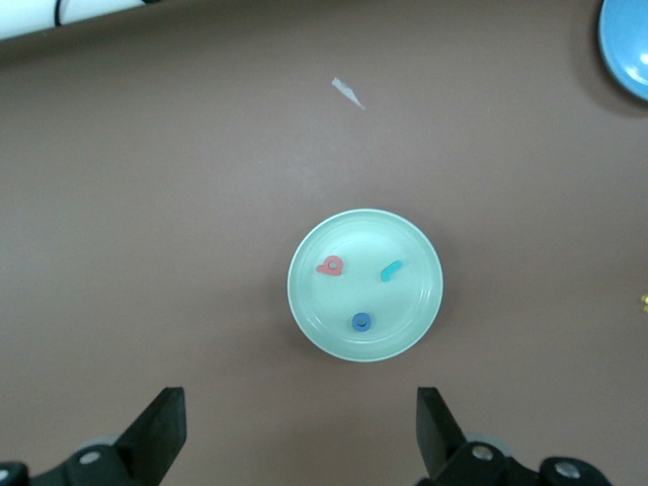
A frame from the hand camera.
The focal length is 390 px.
Relative to the gripper, is the green plate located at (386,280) on the left? True or false?
false
How far ahead of the fingertips is the green plate, measured along the gripper's pointing direction?
approx. 13.9 inches
